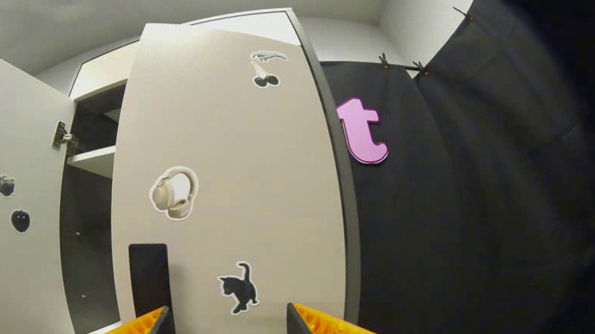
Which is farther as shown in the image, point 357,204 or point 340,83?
point 340,83

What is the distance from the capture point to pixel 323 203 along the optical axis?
0.285 metres

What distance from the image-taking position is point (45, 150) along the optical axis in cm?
26.2

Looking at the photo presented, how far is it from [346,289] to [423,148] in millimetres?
782

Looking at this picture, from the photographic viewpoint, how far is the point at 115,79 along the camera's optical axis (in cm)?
36.4

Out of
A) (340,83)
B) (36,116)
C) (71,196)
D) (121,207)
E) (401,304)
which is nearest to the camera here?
(121,207)

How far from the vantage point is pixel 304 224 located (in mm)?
268

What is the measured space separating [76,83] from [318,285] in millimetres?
666

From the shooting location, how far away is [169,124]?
242mm

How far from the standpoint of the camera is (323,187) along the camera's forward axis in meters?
0.292

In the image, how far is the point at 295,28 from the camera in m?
0.416

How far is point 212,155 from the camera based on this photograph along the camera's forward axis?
0.252 metres

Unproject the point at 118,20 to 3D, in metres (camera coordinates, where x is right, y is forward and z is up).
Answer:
(-1.313, 1.274, 1.503)

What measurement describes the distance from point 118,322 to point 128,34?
2.389m

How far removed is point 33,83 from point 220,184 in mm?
445

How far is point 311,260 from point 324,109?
22.6 centimetres

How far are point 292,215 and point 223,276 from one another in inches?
4.16

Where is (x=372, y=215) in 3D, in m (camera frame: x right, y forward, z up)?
(0.258, 0.771, -0.170)

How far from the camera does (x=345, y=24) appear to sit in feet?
5.768

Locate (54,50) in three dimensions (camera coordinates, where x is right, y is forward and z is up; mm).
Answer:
(-2027, 1122, 1393)

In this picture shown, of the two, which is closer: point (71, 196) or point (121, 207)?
point (121, 207)

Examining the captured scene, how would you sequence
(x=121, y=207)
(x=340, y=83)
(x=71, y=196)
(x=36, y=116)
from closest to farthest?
(x=121, y=207) → (x=36, y=116) → (x=71, y=196) → (x=340, y=83)

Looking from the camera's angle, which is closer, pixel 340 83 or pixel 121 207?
pixel 121 207
